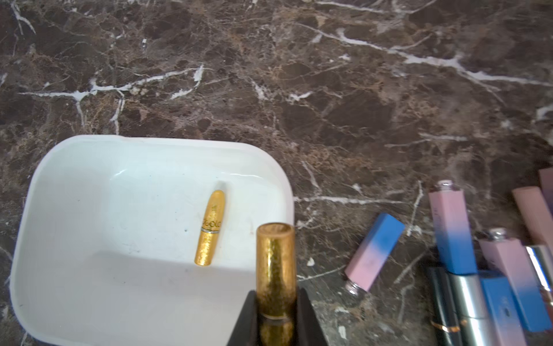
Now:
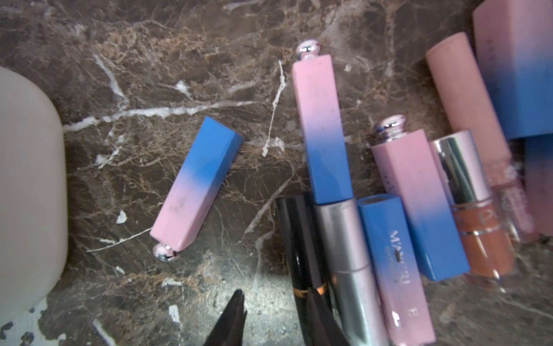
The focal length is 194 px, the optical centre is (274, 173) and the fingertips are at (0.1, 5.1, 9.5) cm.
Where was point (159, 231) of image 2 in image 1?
[355, 277]
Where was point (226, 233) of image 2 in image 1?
[381, 282]
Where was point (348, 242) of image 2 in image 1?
[475, 300]
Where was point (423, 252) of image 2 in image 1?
[522, 312]
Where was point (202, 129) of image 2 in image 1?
[385, 221]
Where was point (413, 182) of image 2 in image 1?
[514, 269]
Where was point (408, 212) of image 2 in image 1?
[511, 285]
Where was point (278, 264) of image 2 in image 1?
[416, 307]
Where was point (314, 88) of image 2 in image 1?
[453, 208]
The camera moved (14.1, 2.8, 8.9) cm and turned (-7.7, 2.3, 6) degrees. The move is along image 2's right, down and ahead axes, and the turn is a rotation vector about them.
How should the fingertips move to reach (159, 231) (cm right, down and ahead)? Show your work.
Same point in image 1: (355, 277)
Lens distortion: small
Corrected for the turn = (355, 277) rotated by (7.7, -2.3, -6) degrees = (350, 236)
Parallax in x = 350 - 159 = 191 px
Pixels from centre = 350 - 274 = 76 px
Depth = (focal length × move right - pixels from centre × move ahead) / parallax = (194 × 14.1 - 76 × 8.9) / 191 = (2735.4 - 676.4) / 191 = 2059 / 191 = 10.8 cm
Right of the camera ≈ -6.4 cm
Down from the camera ≈ 3.0 cm
Offset = (right, down, depth) - fingertips = (-6.4, 3.0, 10.8) - (0.1, 5.1, 9.5) = (-6.5, -2.1, 1.3) cm
Would the fingertips close on that exact spot? no
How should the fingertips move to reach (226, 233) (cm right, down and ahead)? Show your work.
Same point in image 1: (381, 282)
Lens distortion: small
Corrected for the turn = (381, 282) rotated by (7.7, -2.3, -6) degrees = (374, 238)
Parallax in x = 374 - 226 = 148 px
Pixels from centre = 374 - 274 = 100 px
Depth = (focal length × move right - pixels from centre × move ahead) / parallax = (194 × 14.1 - 100 × 8.9) / 148 = (2735.4 - 890) / 148 = 1845.4 / 148 = 12.5 cm
Right of the camera ≈ -3.1 cm
Down from the camera ≈ 3.6 cm
Offset = (right, down, depth) - fingertips = (-3.1, 3.6, 12.5) - (0.1, 5.1, 9.5) = (-3.2, -1.5, 3.0) cm
Would the fingertips close on that exact spot? no
